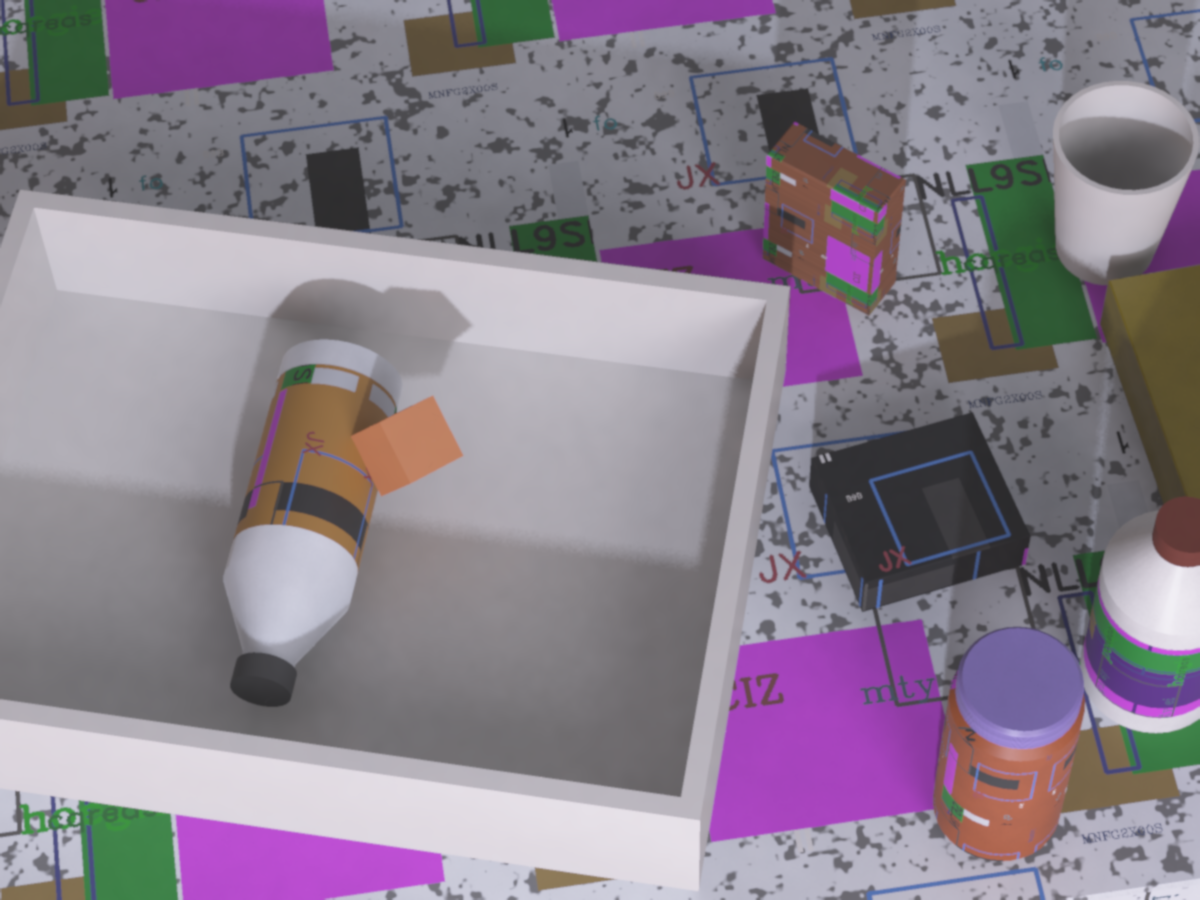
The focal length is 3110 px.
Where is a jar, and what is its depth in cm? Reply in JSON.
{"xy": [1008, 743], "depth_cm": 137.0}
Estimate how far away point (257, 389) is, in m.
1.621
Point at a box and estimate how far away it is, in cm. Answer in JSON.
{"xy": [918, 511], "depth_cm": 154.3}
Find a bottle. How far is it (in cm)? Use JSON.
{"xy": [304, 511], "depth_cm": 150.6}
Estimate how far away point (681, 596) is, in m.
1.549
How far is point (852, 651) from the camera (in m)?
1.533
